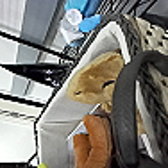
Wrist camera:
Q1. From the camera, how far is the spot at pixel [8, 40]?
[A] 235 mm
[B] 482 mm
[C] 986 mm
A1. [C] 986 mm

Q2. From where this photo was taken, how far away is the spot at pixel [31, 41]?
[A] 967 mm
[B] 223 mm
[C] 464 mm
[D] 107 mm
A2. [A] 967 mm

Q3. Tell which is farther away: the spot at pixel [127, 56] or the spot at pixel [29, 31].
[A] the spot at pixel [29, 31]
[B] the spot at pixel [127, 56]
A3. [A] the spot at pixel [29, 31]

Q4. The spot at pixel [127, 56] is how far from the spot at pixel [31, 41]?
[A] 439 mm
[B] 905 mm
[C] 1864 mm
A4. [B] 905 mm

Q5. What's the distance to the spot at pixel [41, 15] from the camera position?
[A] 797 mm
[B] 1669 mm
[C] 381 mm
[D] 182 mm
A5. [A] 797 mm

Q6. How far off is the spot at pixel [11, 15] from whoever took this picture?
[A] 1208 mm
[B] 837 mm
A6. [B] 837 mm

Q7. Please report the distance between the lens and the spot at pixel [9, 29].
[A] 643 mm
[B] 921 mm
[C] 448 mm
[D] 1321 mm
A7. [B] 921 mm

